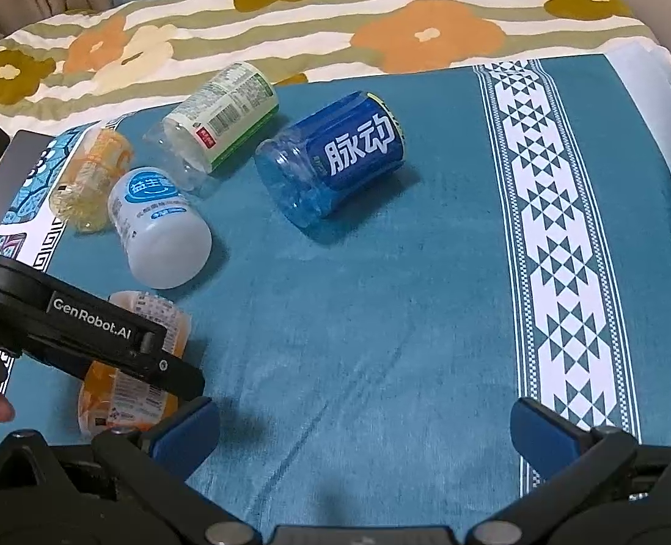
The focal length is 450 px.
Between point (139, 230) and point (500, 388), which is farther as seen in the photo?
point (139, 230)

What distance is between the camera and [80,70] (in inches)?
41.19

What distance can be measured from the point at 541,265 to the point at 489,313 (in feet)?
0.159

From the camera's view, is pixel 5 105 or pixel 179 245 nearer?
pixel 179 245

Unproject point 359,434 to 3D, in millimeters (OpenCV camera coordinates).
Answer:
(12, 87, 234)

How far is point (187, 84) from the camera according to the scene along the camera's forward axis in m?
0.836

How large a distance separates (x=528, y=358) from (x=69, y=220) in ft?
1.257

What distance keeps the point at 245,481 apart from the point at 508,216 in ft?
0.766

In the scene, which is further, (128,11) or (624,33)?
(128,11)

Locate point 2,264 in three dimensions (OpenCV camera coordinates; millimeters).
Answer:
(-131, -5, 144)

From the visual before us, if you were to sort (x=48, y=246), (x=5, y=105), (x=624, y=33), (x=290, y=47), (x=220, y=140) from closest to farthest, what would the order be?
(x=220, y=140), (x=48, y=246), (x=624, y=33), (x=290, y=47), (x=5, y=105)

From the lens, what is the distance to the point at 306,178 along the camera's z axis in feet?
0.888

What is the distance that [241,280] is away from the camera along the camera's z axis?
1.006 ft

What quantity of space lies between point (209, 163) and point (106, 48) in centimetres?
105.1

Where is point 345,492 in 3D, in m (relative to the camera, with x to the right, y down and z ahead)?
(0.004, 0.114, 0.217)

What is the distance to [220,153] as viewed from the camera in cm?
35.2

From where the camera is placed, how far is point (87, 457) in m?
0.079

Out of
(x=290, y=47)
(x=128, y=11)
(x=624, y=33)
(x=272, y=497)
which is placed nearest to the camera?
(x=272, y=497)

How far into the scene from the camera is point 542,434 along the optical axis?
10.5 cm

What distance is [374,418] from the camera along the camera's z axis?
0.237 meters

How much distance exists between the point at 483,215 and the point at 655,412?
169 millimetres

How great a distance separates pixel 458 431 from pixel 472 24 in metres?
0.790

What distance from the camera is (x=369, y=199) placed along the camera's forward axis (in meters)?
0.321
